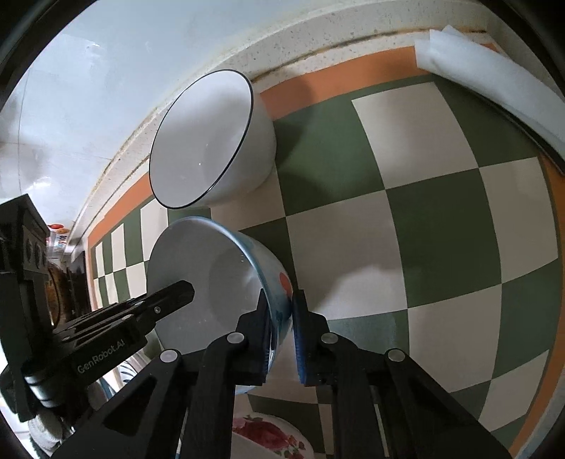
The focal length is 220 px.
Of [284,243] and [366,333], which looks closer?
[366,333]

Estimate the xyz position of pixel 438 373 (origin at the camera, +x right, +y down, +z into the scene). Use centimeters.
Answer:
(10.9, 9.4, 10.1)

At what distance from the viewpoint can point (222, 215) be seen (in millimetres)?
185

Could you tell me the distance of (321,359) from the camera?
69 millimetres

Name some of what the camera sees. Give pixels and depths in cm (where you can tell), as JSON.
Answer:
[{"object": "bowl", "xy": [198, 275], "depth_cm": 16.9}, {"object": "floral dish", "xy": [268, 434]}]

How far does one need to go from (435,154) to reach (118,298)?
1.579 ft

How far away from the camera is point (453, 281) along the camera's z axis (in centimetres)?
10.4

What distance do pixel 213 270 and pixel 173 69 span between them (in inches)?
8.00

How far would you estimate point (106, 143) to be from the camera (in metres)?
0.212

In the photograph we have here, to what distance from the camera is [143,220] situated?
255 mm

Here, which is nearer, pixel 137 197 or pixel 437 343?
pixel 437 343

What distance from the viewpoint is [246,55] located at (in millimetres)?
147

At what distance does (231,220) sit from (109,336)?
0.428 ft

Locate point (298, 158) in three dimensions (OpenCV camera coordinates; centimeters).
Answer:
(1.2, -6.0, 15.4)

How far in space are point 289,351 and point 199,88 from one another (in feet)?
0.735

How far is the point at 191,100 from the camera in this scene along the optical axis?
0.146 m

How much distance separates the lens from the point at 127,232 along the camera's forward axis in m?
0.282

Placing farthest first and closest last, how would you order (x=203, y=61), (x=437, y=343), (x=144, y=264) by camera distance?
(x=144, y=264), (x=203, y=61), (x=437, y=343)
